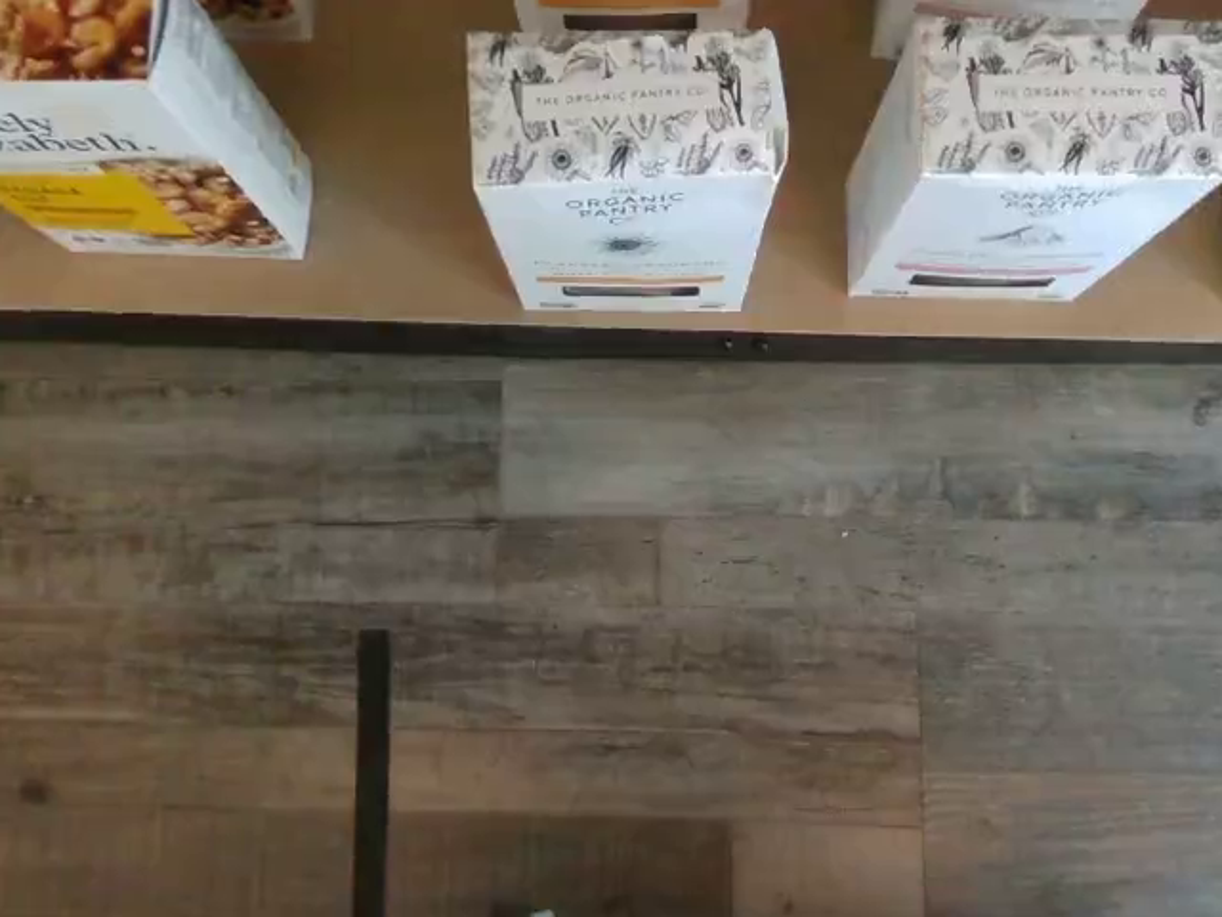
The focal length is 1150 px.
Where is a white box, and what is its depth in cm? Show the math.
Location: (631, 151)
Opposite edges: (473, 173), (780, 170)
Span in the image = √((780 − 473)² + (173 − 170)²) = 307 px
Physical span ≈ 12.0 cm
Distance = focal length × physical span ÷ span in the image = 1150 × 12.0 ÷ 307 = 45.0 cm
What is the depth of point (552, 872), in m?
0.657
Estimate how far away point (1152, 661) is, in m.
0.665
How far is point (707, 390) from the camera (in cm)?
69.6
